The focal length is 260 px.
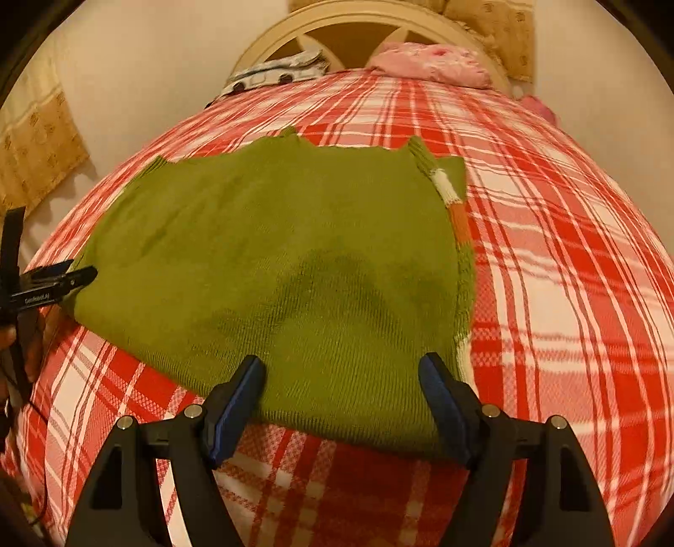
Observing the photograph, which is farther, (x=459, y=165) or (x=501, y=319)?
(x=459, y=165)

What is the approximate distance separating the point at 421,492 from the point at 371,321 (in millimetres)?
81

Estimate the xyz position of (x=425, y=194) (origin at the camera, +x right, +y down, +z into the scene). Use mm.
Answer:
(61, -68, 168)

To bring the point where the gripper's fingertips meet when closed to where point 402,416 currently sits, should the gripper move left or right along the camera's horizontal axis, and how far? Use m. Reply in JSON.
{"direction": "right", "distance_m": 0.024}

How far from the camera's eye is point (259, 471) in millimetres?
87

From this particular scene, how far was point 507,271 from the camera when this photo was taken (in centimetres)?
14.0

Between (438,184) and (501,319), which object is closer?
(501,319)

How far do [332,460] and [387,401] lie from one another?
3.4 cm

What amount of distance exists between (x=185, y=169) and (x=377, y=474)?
36.5 cm

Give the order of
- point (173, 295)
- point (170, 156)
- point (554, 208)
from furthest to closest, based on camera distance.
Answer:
1. point (170, 156)
2. point (554, 208)
3. point (173, 295)

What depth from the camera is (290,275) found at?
13.4cm

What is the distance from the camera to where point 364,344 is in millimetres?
113

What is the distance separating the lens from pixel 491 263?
0.14 metres

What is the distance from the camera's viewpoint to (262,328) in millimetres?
121

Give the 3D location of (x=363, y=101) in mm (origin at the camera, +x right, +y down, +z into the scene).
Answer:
(55, -419, 463)

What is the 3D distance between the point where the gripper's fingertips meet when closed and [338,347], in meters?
0.02

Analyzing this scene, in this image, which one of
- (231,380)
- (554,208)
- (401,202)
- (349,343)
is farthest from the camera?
(554,208)

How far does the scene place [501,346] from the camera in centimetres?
10.6

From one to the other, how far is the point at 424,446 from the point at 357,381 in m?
0.04

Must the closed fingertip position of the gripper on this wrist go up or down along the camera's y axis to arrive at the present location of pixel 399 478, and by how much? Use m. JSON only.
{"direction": "down", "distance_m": 0.040}

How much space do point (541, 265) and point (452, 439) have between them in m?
0.15

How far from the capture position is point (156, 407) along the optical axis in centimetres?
10.3

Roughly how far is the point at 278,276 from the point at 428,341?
82mm

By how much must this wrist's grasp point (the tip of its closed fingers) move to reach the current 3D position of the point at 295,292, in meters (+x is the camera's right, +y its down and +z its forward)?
(-0.023, -0.035, 0.000)

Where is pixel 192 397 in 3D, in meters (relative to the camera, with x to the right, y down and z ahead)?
(-0.074, 0.055, 0.107)

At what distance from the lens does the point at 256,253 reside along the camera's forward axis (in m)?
0.15

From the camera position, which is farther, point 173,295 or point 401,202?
point 401,202
